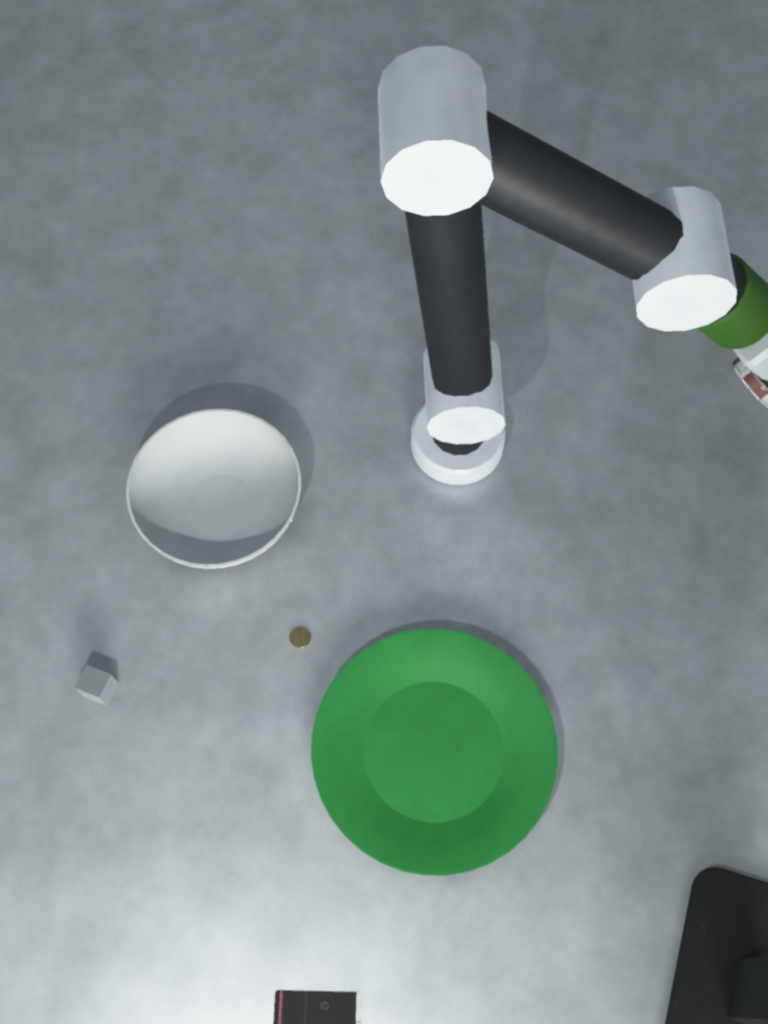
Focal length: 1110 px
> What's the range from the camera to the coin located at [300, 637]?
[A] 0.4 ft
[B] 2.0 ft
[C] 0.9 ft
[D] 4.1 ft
D
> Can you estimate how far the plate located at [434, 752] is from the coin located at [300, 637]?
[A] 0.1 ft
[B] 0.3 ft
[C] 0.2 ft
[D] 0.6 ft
D
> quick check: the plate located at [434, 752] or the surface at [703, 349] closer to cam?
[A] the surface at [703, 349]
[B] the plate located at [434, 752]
B
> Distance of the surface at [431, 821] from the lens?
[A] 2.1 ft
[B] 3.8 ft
B
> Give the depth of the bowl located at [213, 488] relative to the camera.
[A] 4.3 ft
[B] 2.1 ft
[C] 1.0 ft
A
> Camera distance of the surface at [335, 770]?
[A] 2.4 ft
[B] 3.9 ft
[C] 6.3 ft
B
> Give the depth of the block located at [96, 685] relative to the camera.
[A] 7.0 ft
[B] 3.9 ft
B
